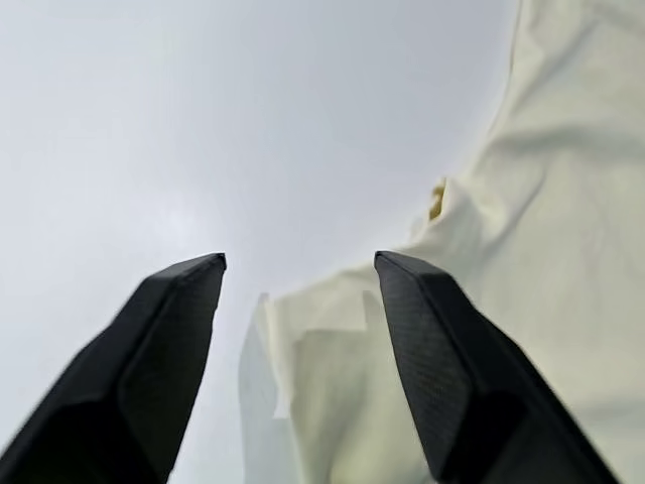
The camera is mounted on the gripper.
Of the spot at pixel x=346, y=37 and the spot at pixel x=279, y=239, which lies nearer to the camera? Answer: The spot at pixel x=279, y=239.
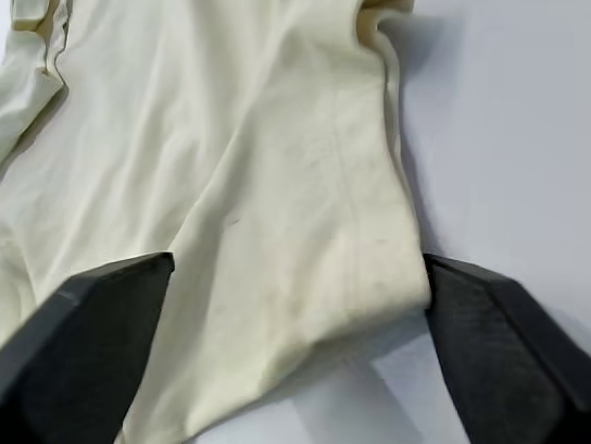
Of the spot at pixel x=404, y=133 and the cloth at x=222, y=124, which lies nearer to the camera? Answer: The spot at pixel x=404, y=133.
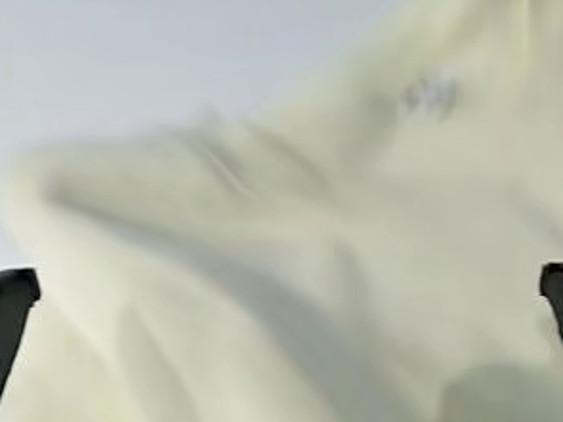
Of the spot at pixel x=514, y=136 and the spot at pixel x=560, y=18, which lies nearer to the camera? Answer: The spot at pixel x=514, y=136.
